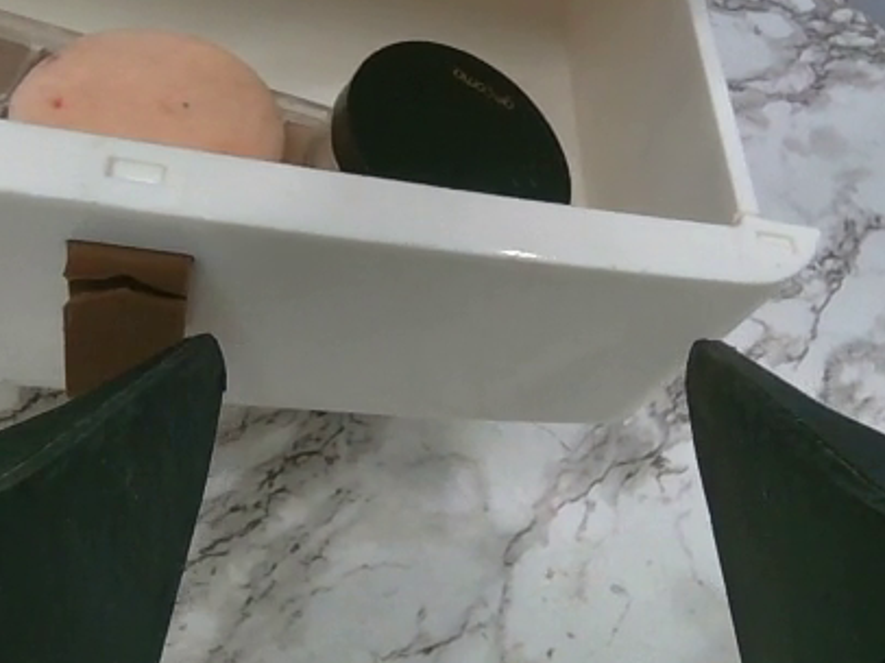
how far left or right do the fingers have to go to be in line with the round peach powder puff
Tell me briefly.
Just about 70 mm left.
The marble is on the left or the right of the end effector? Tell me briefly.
My answer: left.
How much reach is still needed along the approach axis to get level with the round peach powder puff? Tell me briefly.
Estimated 73 mm.
